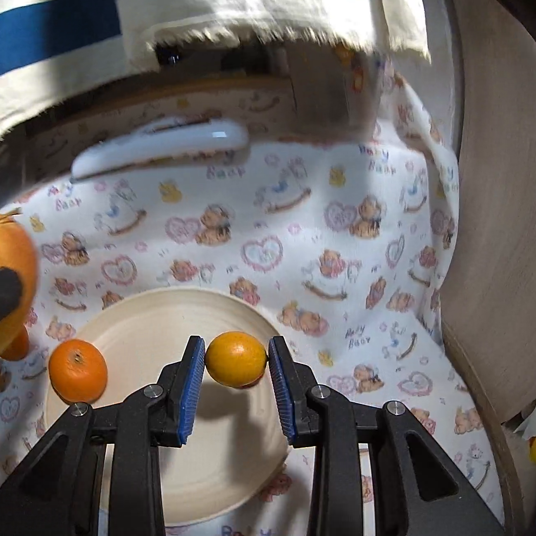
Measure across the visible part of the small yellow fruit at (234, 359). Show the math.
Real span ~ 2.8 cm
Endpoints: (230, 387), (240, 332)
Apparent span = sqrt((240 - 230)**2 + (387 - 332)**2) = 56 px
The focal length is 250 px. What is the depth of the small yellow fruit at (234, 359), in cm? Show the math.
Distance = focal length * real span / apparent span = 250 * 2.8 / 56 = 12.5 cm
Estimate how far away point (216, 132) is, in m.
0.144
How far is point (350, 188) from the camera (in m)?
0.184
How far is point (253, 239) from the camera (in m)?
0.214
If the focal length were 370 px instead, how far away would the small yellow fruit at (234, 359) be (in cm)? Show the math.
Distance = focal length * real span / apparent span = 370 * 2.8 / 56 = 18.5 cm
